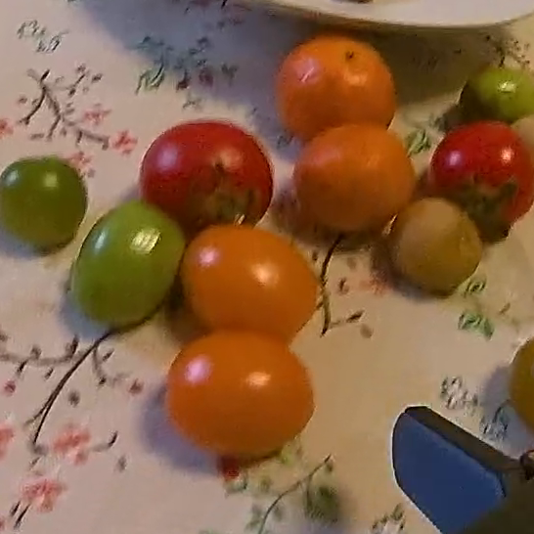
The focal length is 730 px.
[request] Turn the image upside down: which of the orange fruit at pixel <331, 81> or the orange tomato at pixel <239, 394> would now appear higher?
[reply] The orange tomato
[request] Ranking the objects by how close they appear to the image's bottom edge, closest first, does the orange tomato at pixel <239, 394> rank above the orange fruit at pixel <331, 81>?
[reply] Yes
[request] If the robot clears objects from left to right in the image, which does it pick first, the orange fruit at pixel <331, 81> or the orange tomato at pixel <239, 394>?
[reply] The orange tomato
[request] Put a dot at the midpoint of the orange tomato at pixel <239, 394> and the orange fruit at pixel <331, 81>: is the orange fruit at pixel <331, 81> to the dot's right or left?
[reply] Right
